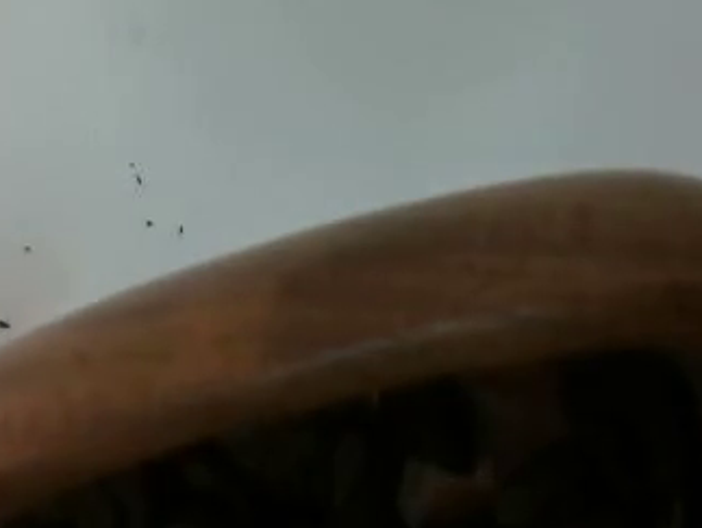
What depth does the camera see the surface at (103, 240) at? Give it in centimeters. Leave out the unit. 35.5
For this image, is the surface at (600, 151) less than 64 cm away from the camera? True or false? true
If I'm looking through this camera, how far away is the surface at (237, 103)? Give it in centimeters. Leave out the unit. 34.9
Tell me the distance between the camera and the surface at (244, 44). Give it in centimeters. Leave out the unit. 34.8
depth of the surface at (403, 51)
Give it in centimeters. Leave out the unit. 34.5
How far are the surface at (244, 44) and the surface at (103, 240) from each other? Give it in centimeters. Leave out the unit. 6.5
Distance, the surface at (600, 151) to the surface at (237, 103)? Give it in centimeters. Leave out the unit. 9.6
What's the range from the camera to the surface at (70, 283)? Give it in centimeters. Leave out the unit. 35.6
